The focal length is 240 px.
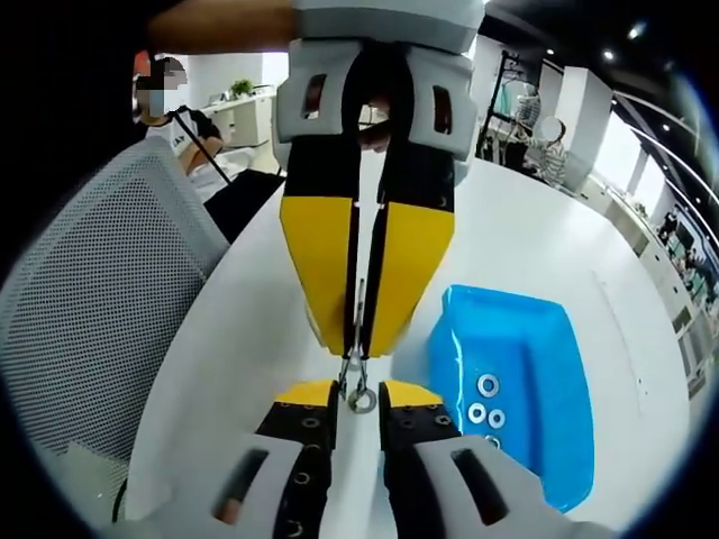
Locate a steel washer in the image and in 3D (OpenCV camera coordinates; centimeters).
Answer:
[360,398], at (-0.1, 8.3, 14.3)

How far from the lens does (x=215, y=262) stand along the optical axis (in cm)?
23.0

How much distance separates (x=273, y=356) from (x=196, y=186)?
2.548 feet

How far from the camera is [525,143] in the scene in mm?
1496

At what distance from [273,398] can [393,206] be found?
0.476ft

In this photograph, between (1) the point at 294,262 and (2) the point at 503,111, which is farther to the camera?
(2) the point at 503,111

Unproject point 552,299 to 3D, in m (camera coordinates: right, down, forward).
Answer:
(0.241, 0.032, 0.228)

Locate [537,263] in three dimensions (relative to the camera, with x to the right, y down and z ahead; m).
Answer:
(0.253, -0.015, 0.273)

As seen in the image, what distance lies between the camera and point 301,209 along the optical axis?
0.063 meters

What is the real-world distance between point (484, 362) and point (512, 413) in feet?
0.173

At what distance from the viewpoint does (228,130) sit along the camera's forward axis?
2.545m

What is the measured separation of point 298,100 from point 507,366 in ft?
0.741

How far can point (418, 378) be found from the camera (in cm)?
15.9

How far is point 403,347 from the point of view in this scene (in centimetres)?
17.7

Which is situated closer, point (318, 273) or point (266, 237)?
point (318, 273)

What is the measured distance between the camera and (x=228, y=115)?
7.620 feet

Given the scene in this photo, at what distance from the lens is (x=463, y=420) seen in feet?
0.439

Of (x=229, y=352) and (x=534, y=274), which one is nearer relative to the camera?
(x=229, y=352)
